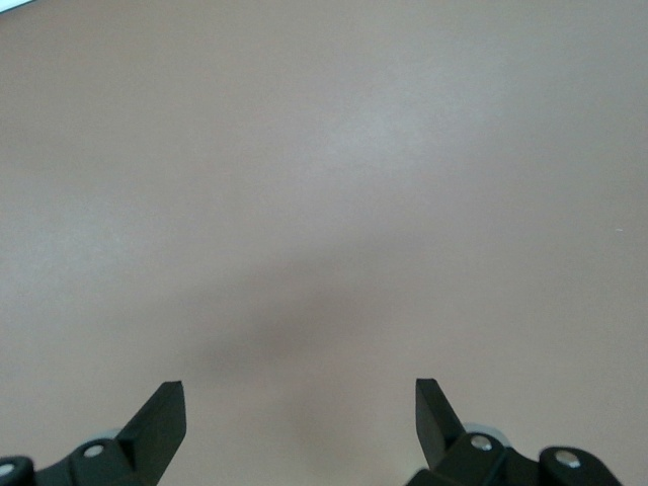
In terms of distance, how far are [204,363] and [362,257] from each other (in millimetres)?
313

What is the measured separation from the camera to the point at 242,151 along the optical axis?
585mm

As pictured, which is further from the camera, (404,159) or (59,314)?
(59,314)

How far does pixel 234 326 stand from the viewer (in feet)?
2.057

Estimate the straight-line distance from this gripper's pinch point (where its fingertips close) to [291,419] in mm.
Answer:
536

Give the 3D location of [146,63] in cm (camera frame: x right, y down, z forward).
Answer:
(-26.6, -26.7, 57.3)

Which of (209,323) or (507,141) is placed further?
(209,323)

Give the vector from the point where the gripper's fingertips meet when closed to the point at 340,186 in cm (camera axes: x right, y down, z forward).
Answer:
(3.2, -14.6, 42.1)

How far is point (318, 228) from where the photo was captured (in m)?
0.596

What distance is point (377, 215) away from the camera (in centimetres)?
58.8

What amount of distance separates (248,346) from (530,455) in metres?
0.490

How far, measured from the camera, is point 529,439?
62.8cm

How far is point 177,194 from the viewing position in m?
0.600

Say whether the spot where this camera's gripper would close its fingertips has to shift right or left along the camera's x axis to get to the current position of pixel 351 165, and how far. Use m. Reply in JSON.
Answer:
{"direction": "right", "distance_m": 0.048}

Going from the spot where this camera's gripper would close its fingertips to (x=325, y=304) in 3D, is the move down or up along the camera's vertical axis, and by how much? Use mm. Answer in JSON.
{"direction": "down", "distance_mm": 33}

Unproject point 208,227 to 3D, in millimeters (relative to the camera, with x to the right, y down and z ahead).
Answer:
(-183, -27, 605)

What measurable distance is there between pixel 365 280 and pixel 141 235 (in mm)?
357

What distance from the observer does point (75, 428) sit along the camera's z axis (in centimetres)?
66.7

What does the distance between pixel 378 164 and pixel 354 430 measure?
431 mm

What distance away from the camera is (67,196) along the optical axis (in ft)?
1.997

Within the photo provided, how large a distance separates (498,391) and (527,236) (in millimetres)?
250

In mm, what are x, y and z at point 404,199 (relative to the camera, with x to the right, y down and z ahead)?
(116, -66, 583)

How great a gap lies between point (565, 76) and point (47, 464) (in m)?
1.037

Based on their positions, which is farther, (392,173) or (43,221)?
(43,221)

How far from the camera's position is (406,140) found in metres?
0.570
